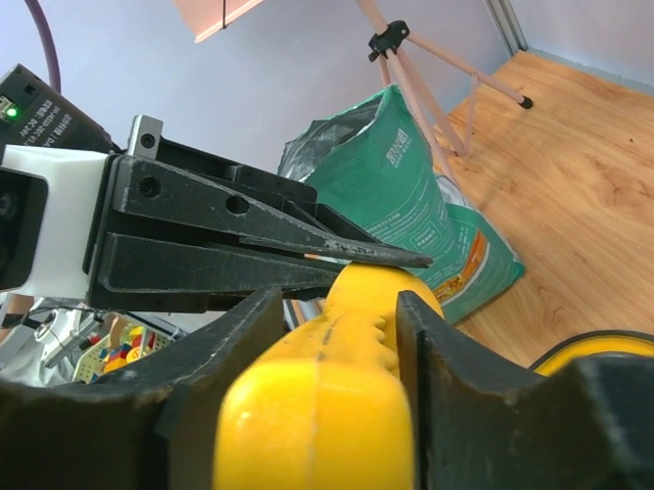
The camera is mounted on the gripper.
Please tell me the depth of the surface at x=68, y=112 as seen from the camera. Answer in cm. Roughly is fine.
22 cm

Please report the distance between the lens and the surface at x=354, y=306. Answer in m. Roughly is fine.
0.15 m

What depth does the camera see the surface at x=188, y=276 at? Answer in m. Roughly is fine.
0.17 m

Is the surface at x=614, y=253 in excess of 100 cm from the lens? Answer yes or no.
No

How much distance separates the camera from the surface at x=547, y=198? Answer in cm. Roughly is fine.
66 cm

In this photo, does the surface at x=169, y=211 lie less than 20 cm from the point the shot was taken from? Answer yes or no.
Yes

